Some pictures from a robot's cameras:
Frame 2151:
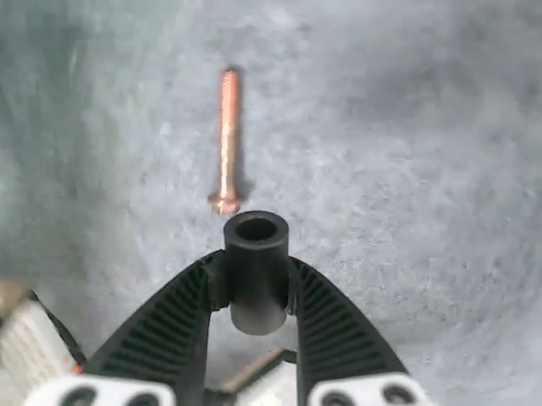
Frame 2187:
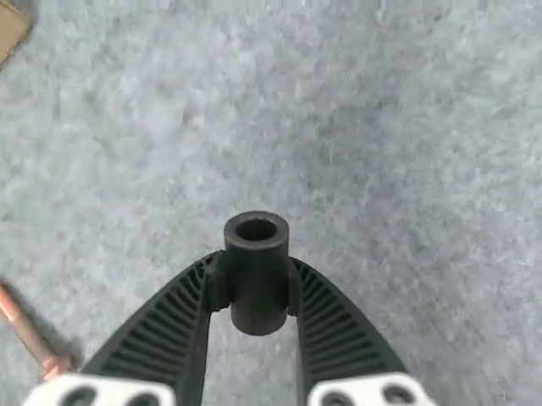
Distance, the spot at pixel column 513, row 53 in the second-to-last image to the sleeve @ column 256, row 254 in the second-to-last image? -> 177 millimeters.
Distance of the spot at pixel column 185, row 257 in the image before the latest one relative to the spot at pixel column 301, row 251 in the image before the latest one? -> 73 millimeters.
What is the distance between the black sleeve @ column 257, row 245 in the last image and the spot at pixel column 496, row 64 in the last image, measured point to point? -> 170 millimeters.
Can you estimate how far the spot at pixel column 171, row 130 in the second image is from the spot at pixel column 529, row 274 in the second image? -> 201 millimeters.
